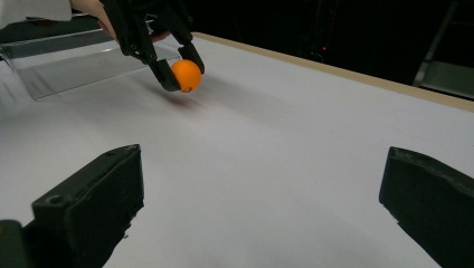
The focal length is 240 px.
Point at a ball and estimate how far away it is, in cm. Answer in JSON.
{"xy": [186, 75], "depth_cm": 28.9}
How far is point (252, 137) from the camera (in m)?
0.27
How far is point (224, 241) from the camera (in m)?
0.17
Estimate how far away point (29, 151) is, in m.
0.25
